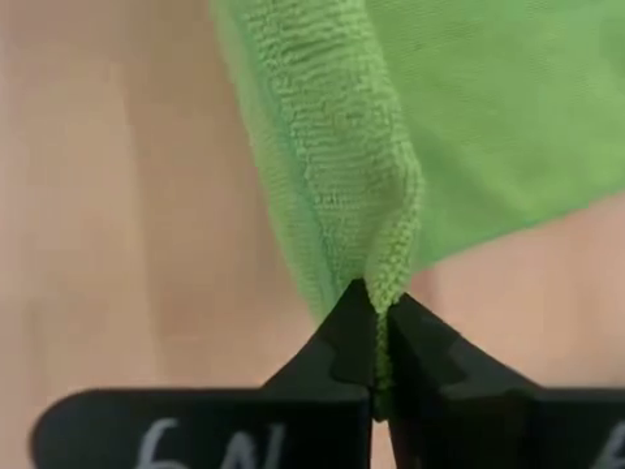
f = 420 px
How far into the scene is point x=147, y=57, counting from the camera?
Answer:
204 mm
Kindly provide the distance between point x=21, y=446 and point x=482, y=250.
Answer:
230 mm
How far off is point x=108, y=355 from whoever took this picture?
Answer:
195 mm
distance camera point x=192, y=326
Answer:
200 mm
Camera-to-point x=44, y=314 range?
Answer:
193 mm
